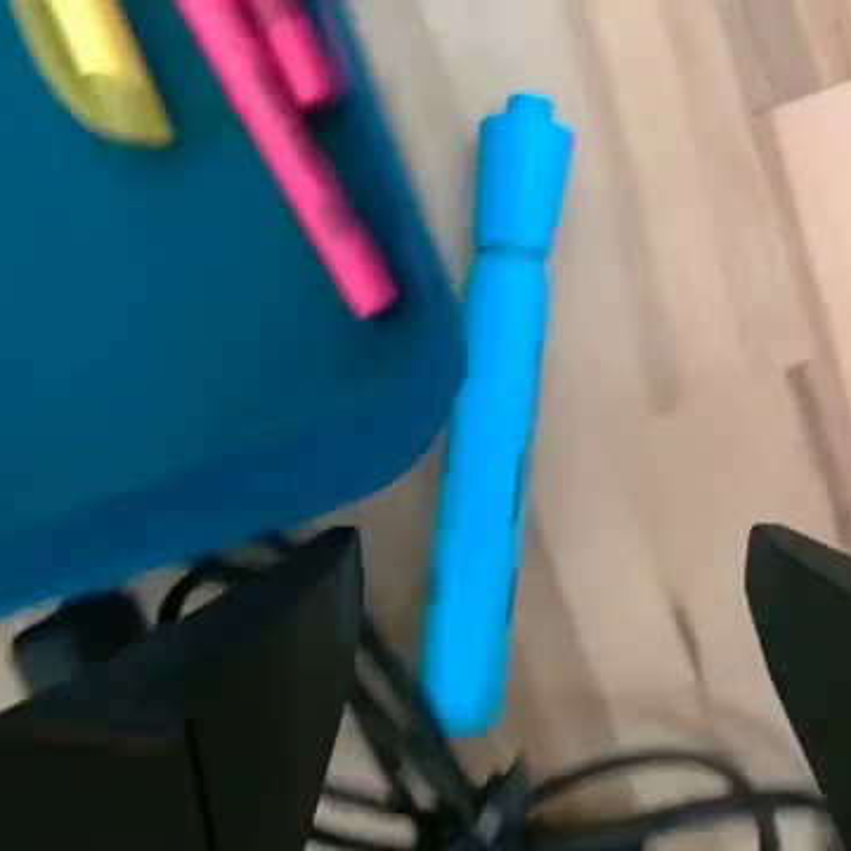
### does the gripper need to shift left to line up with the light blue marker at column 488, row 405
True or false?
True.

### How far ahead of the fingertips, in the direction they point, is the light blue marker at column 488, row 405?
About 4.1 cm.

